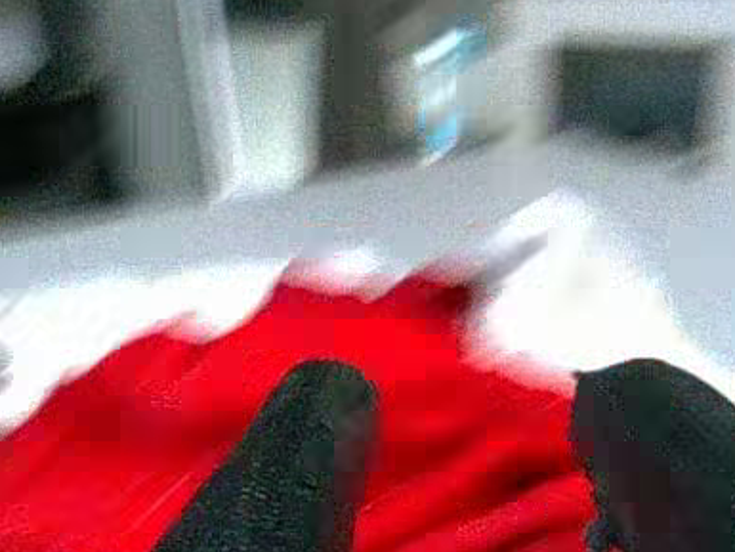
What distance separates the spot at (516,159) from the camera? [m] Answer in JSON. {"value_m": 0.867}
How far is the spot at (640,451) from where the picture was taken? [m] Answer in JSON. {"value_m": 0.079}
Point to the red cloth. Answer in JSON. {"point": [443, 489]}
